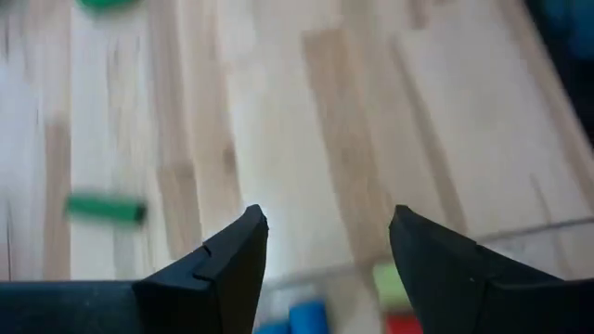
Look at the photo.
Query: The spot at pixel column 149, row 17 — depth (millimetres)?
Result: 348 millimeters.
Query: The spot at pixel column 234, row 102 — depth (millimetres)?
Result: 311 millimeters.
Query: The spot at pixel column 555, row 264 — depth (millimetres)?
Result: 247 millimeters.
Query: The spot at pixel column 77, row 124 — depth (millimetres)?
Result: 321 millimeters.
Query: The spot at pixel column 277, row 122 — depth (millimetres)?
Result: 301 millimeters.
